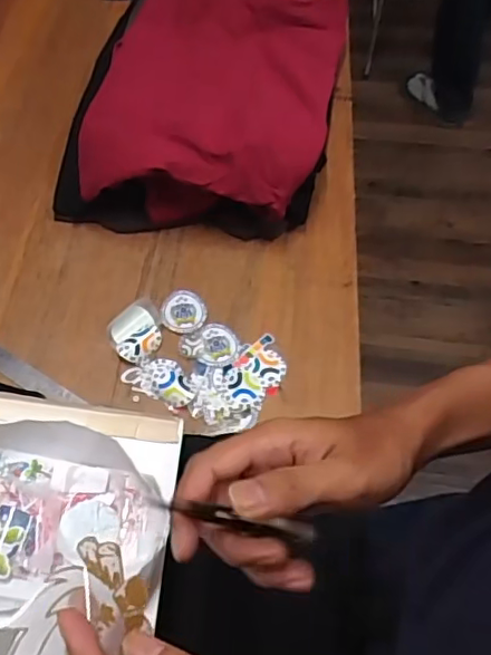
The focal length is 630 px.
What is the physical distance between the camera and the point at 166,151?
812 mm

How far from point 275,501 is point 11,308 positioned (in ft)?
1.97

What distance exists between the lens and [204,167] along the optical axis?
819 mm

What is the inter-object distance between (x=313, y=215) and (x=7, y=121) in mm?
535

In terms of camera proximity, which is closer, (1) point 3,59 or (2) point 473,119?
(1) point 3,59

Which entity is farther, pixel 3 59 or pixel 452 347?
pixel 452 347

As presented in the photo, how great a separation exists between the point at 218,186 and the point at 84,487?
447 mm

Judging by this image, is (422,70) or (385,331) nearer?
(385,331)

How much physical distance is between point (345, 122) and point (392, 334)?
0.85 metres

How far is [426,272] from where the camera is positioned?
1.88 meters

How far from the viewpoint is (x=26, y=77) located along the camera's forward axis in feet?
3.51

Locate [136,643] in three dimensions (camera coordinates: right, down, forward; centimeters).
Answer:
(-4.9, 14.0, 27.9)

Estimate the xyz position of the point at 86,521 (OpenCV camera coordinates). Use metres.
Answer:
(-0.136, 0.165, 0.529)

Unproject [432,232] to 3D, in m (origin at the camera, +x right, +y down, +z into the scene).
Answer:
(0.561, -0.291, 1.976)

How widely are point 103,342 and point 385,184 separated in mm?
1472

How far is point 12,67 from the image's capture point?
1.08 meters

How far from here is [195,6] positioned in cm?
104.7

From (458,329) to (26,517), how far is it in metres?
1.51

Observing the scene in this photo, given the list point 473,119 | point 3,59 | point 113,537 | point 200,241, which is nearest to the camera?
point 113,537

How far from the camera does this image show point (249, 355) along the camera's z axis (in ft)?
2.67

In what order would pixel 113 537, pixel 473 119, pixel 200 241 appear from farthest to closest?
1. pixel 473 119
2. pixel 200 241
3. pixel 113 537

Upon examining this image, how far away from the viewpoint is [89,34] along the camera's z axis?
3.787 ft

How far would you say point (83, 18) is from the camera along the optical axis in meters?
1.16
